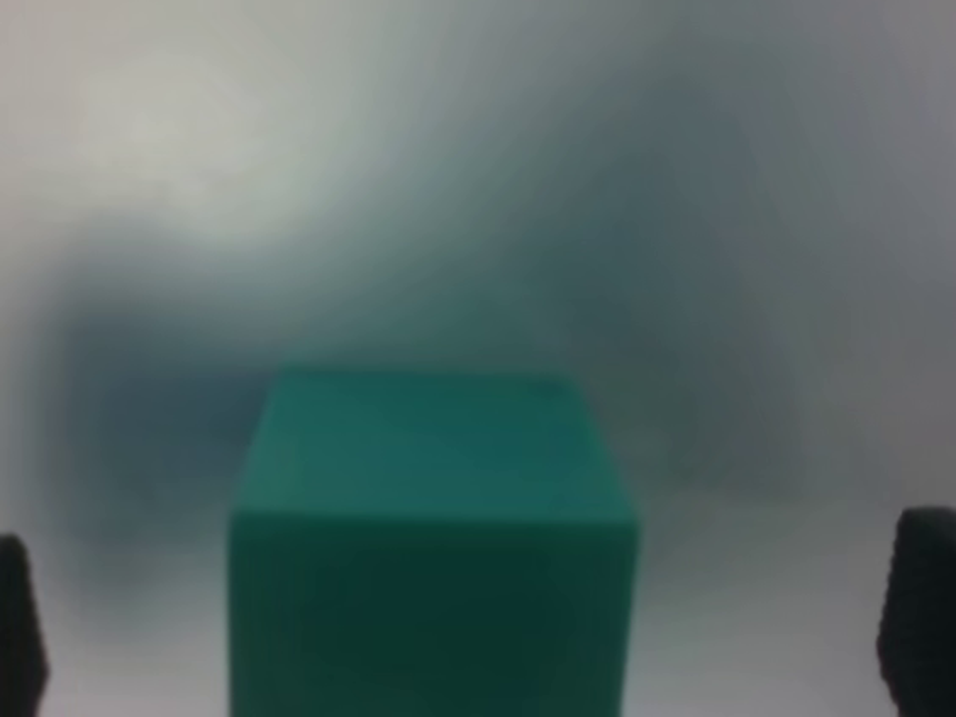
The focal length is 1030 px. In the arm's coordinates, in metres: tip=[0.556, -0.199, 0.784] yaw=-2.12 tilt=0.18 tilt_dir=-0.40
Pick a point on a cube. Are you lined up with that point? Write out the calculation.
Cube: pixel (431, 533)
Where the gripper would land: (438, 568)
Gap right in the picture ≈ -0.001 m
Gap up in the picture ≈ 0.010 m
Picture right, in the arm's axes = (cos(yaw), sin(yaw)) = (cos(-2.12), sin(-2.12)) = (-0.522, -0.853)
Picture up, in the arm's axes = (-sin(yaw), cos(yaw)) = (0.853, -0.522)
Move = gap right · picture right + gap up · picture up = -0.001 · (-0.522, -0.853) + 0.010 · (0.853, -0.522) = (0.009, -0.004) m
New position = tip + move = (0.556, -0.199) + (0.009, -0.004) = (0.565, -0.203) m
Distance to move = √(0.009² + (-0.004)²) = 0.010 m
Lined up (within 0.02 m)? 0.010 < 0.02, so yes
